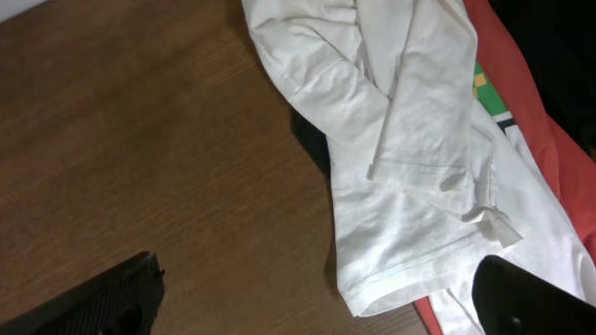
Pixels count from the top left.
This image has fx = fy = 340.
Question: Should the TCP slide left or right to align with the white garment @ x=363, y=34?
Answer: right

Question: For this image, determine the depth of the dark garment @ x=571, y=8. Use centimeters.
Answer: 30.4 centimetres

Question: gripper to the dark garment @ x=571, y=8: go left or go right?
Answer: right

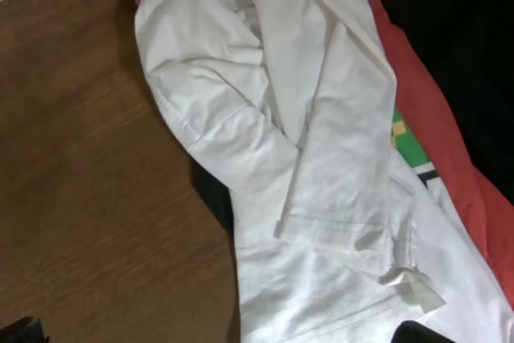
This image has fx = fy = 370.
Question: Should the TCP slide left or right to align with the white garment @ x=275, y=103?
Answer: right

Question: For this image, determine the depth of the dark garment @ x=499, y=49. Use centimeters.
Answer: 30.3 centimetres

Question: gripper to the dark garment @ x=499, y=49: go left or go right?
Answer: right

